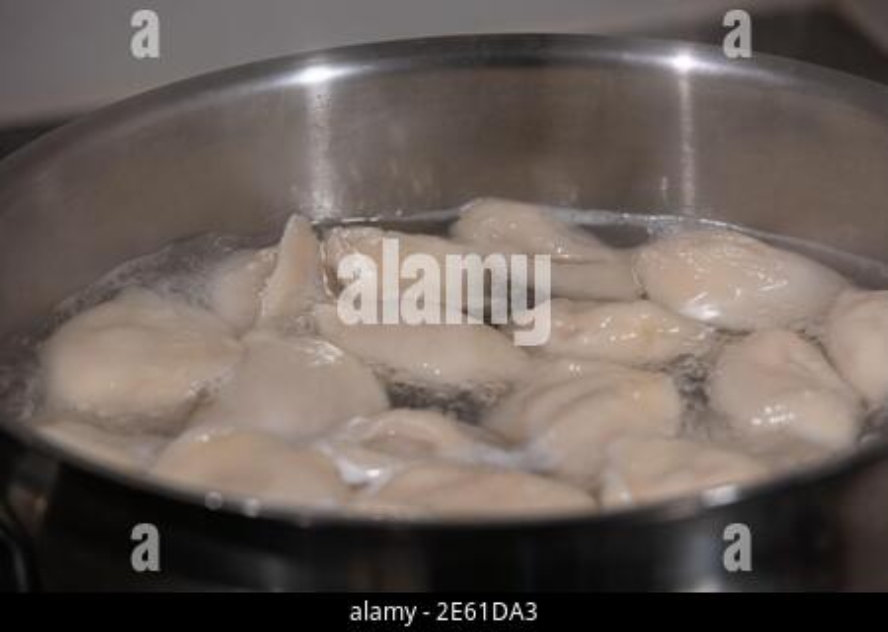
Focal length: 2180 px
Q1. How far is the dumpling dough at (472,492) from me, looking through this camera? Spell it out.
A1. Five hundred fifty-four millimetres

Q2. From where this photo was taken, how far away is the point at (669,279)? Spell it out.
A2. Six hundred ninety-seven millimetres

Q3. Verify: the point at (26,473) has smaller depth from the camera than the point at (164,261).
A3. Yes

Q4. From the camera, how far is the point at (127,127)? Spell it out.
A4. Six hundred ninety-six millimetres

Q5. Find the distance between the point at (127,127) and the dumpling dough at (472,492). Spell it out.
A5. Two hundred seven millimetres

